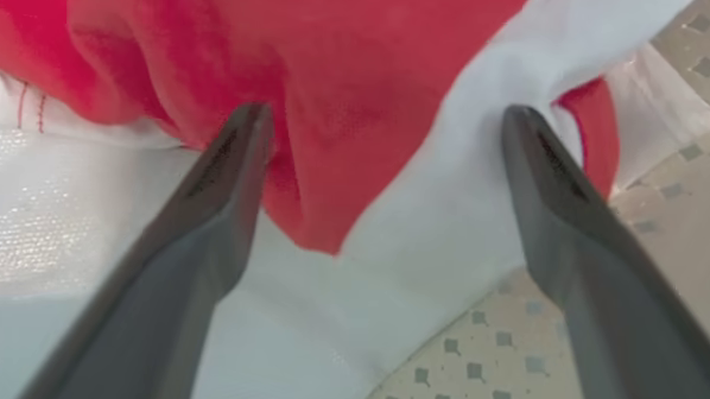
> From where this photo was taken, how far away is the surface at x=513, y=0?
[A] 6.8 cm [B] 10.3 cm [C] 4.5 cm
[B]
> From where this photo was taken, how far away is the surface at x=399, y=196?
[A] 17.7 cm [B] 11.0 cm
[B]
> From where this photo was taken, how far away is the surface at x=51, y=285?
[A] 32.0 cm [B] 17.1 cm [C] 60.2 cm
[B]
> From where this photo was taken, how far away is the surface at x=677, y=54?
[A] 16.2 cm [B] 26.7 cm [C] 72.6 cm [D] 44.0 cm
[A]
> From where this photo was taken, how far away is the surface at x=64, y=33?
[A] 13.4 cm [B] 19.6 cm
[A]
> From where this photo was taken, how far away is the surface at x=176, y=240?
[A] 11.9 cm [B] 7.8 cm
[B]
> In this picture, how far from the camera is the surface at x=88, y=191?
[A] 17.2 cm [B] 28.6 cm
[A]
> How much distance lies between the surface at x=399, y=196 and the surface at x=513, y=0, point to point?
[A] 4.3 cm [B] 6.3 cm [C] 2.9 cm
[A]
